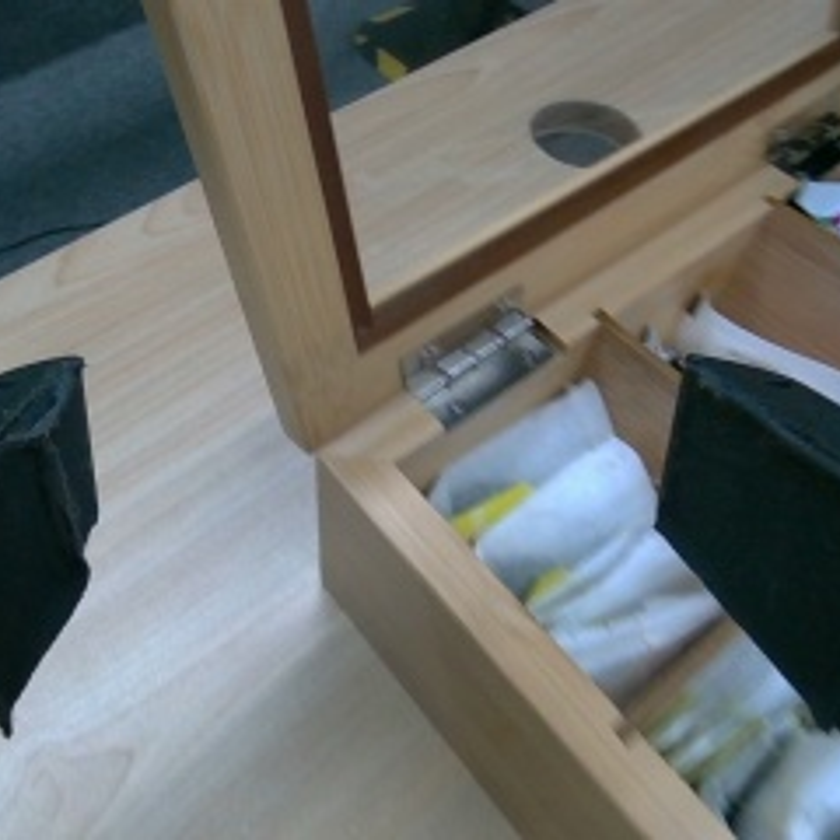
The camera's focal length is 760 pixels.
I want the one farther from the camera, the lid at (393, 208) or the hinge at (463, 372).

The lid

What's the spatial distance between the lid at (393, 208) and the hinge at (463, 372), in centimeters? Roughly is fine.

16 cm

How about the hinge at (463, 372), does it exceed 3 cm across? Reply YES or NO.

NO

